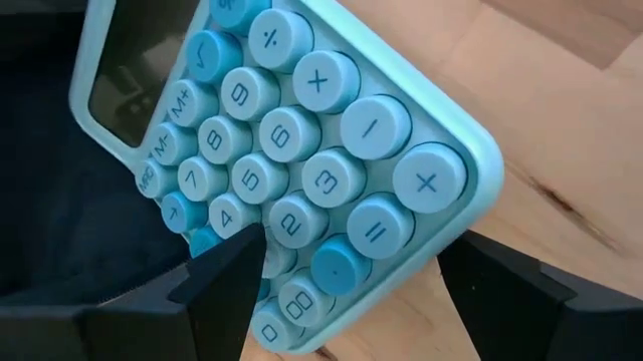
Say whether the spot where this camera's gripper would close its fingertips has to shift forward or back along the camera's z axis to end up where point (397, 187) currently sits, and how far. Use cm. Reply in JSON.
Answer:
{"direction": "back", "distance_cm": 2.5}

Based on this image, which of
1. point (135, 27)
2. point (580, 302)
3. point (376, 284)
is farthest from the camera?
point (135, 27)

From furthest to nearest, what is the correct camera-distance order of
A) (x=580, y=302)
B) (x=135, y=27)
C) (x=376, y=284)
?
(x=135, y=27), (x=376, y=284), (x=580, y=302)

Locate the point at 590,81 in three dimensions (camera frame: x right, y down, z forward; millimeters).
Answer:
(70, -26, 84)

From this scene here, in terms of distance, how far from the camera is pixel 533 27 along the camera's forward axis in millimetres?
87

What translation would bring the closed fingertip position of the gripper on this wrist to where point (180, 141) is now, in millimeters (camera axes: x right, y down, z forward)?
(-63, -34, 13)

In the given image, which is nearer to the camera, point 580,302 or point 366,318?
point 580,302

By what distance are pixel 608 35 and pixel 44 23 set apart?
0.19 metres

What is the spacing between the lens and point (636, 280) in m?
0.09

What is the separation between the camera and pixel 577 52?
8.4 cm

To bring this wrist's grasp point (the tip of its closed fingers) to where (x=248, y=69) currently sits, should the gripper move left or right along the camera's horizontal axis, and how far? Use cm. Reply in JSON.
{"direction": "left", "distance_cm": 3.3}

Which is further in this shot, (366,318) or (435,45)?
(366,318)

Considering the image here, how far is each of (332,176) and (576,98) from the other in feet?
0.23

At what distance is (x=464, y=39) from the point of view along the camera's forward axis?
0.10 meters

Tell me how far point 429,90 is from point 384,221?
0.117ft

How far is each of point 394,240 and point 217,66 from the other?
78 millimetres

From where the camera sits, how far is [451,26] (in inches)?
3.78

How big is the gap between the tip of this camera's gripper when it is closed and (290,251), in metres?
0.02

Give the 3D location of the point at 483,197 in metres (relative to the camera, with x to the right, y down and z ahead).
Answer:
(0.040, 0.004, 0.079)

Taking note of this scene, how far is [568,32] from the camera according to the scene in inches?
3.31

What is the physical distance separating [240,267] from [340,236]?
0.03 metres

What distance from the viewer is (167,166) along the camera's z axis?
131mm

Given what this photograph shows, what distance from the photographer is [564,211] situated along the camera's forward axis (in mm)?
94

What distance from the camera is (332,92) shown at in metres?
0.09

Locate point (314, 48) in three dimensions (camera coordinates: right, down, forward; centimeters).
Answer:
(-0.2, -3.9, 9.5)

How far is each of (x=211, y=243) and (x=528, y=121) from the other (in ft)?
0.38

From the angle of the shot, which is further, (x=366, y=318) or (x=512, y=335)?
(x=366, y=318)
